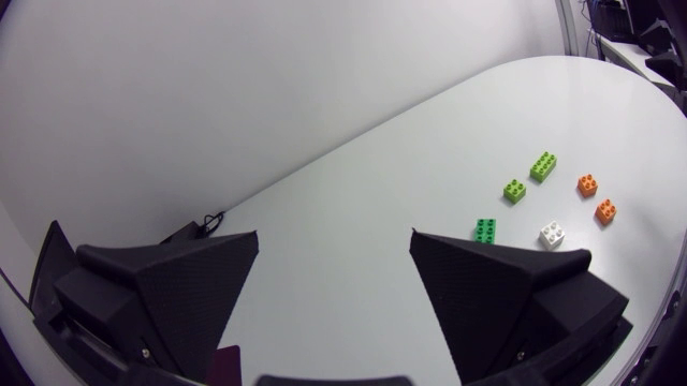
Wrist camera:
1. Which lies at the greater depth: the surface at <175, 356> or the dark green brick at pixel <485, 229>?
The dark green brick at pixel <485, 229> is the farther one.
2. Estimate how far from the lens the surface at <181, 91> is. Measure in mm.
The surface at <181, 91> sits about 596 mm away.
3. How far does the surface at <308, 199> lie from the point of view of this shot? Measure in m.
That's 0.635 m.
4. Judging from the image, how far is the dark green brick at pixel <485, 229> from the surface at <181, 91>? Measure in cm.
About 80.5 cm apart.
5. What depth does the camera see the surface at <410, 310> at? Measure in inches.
Looks like 11.6 in.
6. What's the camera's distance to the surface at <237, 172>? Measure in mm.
Looks like 763 mm.
